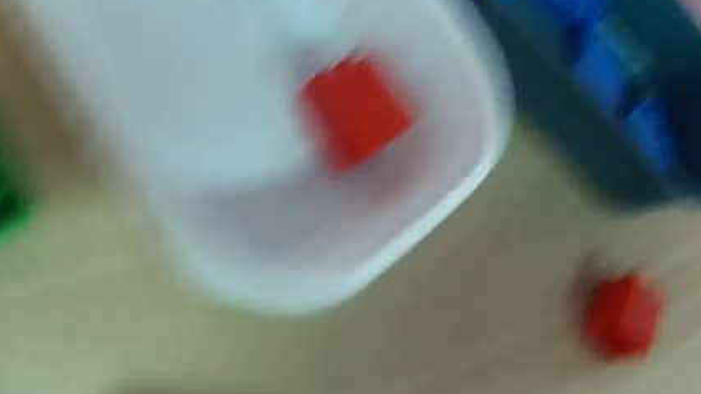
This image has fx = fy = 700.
**Question:** Using column numbers that increase to the right, is the column of the sorted red brick at (355, 110) the bigger number compared with the stray red brick at (620, 315)?
**Answer:** No

**Question:** Would nudging the camera leftward bring the stray red brick at (620, 315) closer to the middle of the view?
**Answer:** No

**Question:** Trimming the image upward from its lower edge, which of the stray red brick at (620, 315) or the sorted red brick at (355, 110) is the first to be trimmed off?
**Answer:** The stray red brick

